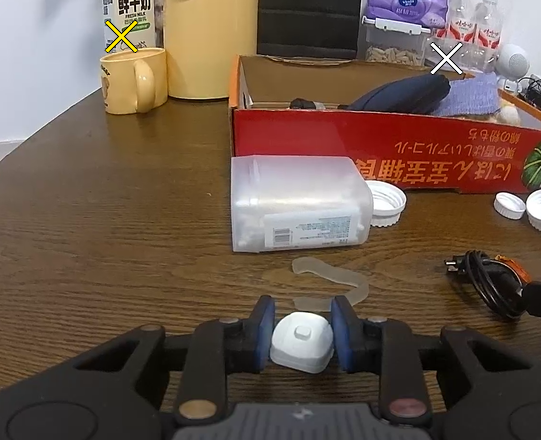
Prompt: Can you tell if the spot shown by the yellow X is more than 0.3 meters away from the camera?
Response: Yes.

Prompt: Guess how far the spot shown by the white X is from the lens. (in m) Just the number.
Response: 0.599

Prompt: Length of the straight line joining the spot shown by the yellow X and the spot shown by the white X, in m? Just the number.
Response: 0.602

